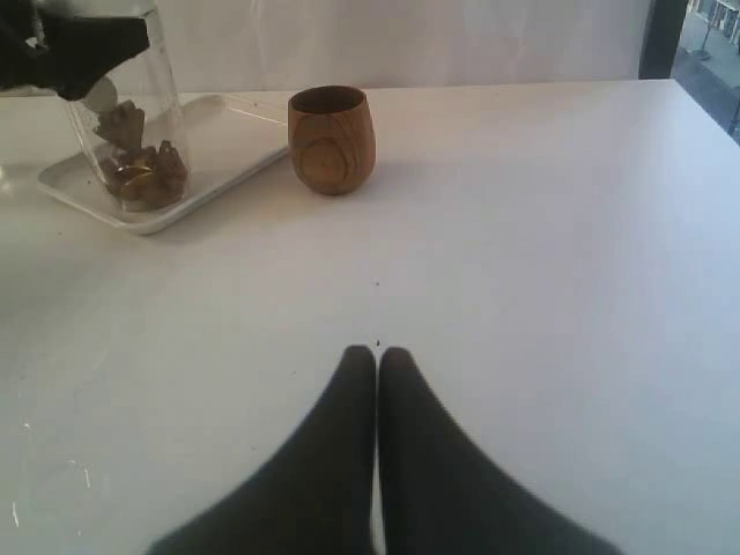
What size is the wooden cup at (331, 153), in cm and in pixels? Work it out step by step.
Real size ≈ 9.1 cm
Opposite edges: (331, 86), (331, 195)
Size in pixels = 195 − 86 = 109 px
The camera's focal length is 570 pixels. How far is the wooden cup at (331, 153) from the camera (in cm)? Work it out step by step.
Distance from the camera = focal length × real size / size in pixels = 570 × 9.1 / 109 = 47.6 cm
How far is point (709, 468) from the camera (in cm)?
25.7
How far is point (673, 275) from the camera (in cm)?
36.9
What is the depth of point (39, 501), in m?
0.27
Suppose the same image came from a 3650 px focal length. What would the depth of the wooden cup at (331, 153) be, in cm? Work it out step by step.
Distance from the camera = focal length × real size / size in pixels = 3650 × 9.1 / 109 = 304.7 cm
